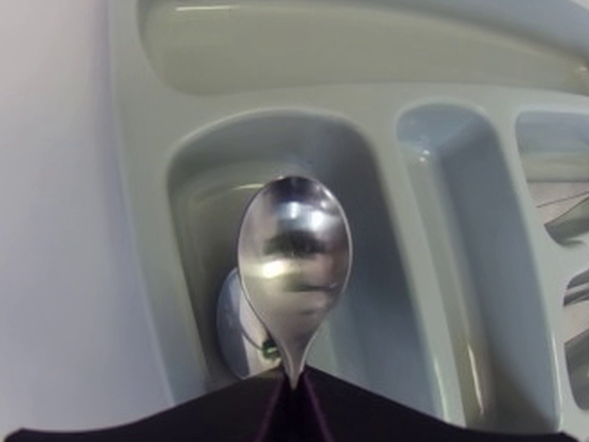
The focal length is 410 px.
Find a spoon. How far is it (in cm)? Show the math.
Location: (292, 249)
Edge pixels: (295, 178), (295, 387)
Span in pixels = 387 − 178 = 209 px
Actual span ≈ 5.1 cm
Depth = focal length × actual span ÷ span in pixels = 410 × 5.1 ÷ 209 = 10.0 cm
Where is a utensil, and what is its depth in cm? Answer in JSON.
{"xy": [249, 351], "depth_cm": 11.1}
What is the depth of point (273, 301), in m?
0.10
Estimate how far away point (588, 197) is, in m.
0.20
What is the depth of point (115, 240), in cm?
12.1
